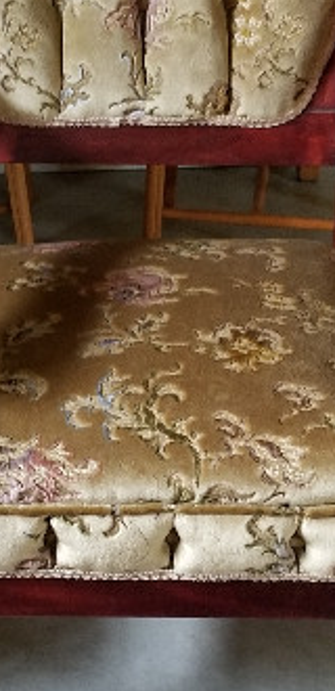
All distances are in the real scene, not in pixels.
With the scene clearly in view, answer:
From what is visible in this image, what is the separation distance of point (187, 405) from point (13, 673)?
0.54m

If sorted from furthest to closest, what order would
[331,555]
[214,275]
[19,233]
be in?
[19,233] → [214,275] → [331,555]

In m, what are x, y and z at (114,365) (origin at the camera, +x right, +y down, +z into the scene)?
(-0.05, 0.02, 1.10)

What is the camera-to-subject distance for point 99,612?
1069 mm

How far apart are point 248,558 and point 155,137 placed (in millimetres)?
527

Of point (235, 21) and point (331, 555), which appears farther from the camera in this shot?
point (235, 21)

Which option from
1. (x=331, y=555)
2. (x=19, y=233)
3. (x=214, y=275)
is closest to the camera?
(x=331, y=555)

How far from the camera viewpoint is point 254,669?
1.43 m

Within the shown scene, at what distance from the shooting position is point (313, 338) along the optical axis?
3.73 ft

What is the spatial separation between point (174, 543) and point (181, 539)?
0.01 m

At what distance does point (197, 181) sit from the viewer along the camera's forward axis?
2750mm

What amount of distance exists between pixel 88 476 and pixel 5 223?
64.9 inches

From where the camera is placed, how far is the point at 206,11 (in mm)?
1299

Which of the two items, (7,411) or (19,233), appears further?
(19,233)

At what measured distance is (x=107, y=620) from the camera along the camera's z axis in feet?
4.98

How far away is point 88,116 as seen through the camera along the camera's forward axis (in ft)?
4.34

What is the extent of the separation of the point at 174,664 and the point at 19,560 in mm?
484

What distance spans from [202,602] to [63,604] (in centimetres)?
12

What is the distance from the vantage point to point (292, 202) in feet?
8.62

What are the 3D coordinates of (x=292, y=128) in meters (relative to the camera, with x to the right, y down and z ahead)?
(0.13, -0.23, 1.35)

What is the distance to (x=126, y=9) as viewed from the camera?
1.30m

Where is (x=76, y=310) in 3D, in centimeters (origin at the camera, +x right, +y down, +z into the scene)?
(-9, -3, 120)
